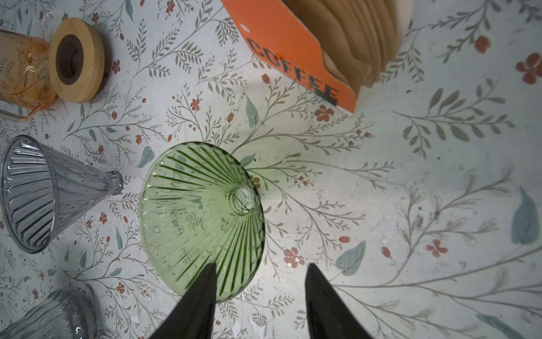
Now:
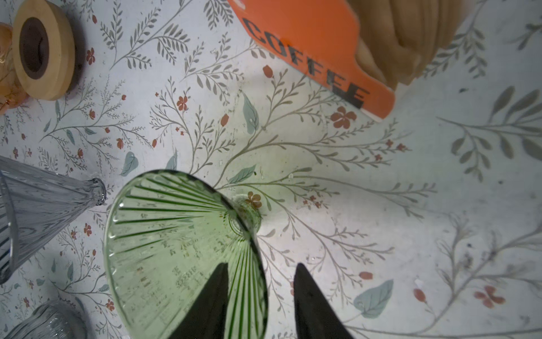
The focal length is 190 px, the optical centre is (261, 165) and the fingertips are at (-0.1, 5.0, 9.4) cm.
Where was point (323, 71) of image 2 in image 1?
[306, 77]
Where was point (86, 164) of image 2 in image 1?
[105, 159]
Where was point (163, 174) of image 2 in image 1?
[192, 146]
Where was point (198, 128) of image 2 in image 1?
[207, 125]
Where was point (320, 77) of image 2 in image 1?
[305, 82]
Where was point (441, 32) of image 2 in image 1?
[384, 49]
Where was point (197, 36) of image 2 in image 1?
[209, 51]
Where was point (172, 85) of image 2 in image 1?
[186, 89]
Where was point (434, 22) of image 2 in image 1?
[376, 43]
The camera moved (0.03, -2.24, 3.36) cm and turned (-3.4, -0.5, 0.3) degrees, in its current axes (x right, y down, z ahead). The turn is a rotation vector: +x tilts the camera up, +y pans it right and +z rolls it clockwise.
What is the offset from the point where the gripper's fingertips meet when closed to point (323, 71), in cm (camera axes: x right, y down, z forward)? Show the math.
Match in image 1: (306, 77)
Lens distortion: small, but non-square pixels can throw off triangulation
Depth by eye ≈ 10.7 cm
Right of the camera ≈ 3.5 cm
Down from the camera ≈ -5.0 cm
From the fingertips = (right, down, depth) − fingertips = (3.5, -5.0, 10.7) − (-0.1, 5.0, 9.4) = (3.6, -10.0, 1.3) cm
Between the fingers? no
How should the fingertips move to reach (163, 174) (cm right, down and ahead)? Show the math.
Match in image 1: (192, 146)
Lens distortion: small
Corrected for the turn = (192, 146) rotated by (3.4, 0.5, -0.3) degrees = (193, 135)
Shift in y = 135 − 174 = -39 px
Pixels from centre = 135 − 165 = -30 px
Depth = (focal length × move down − pixels from centre × move ahead) / shift = (190 × (-2.24) − (-30) × 3.36) / (-39) = (-425.6 − (-100.8)) / (-39) = -324.8 / (-39) = 8.3 cm
Right of the camera = (x − centre x) × depth / focal length = (163 − 261) × 8.3 / 190 = -4.3 cm
Down from the camera = (y − centre y) × depth / focal length = (174 − 165) × 8.3 / 190 = 0.4 cm
From the fingertips = (right, down, depth) − fingertips = (-4.3, 0.4, 8.3) − (-0.1, 5.0, 9.4) = (-4.2, -4.6, -1.1) cm
Between the fingers? no
